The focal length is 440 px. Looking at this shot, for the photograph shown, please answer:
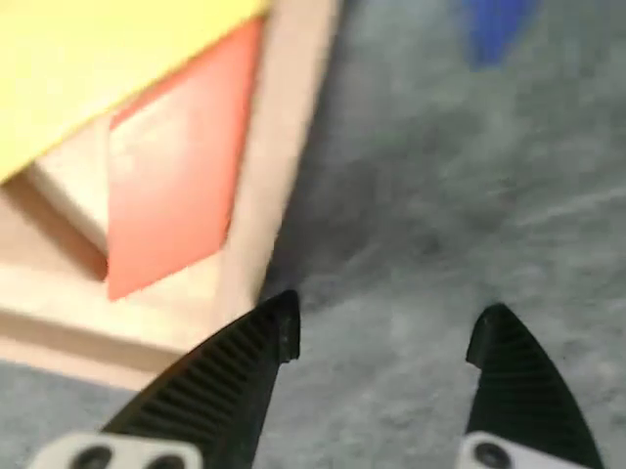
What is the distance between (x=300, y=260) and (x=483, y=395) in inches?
2.06

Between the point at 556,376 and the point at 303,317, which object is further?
the point at 303,317

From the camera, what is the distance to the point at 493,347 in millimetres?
102

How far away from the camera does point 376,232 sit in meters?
0.110

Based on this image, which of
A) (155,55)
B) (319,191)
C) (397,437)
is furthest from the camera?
(397,437)

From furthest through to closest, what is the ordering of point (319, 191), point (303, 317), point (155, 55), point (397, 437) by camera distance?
point (397, 437)
point (303, 317)
point (319, 191)
point (155, 55)

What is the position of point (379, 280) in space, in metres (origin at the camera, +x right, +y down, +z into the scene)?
(0.019, 0.014, 0.117)

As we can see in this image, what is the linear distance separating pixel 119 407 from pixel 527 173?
0.147 m

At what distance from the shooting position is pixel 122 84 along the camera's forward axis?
0.089m

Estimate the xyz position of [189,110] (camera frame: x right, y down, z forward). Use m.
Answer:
(-0.025, -0.025, 0.092)

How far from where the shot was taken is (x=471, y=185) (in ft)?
0.332

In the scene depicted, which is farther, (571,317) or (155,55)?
(571,317)

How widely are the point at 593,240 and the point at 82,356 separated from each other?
0.141m

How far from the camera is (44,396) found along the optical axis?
0.153 meters

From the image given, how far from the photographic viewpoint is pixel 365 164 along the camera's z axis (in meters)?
0.100

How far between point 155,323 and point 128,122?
0.208 ft

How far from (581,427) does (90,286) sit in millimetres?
120

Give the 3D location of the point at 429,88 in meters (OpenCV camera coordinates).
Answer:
(0.025, -0.029, 0.091)

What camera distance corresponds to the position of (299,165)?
0.102 m

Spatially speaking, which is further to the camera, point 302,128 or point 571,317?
point 571,317

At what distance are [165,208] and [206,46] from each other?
0.040 meters

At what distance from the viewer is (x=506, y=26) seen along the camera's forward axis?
84mm

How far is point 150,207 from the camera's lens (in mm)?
107
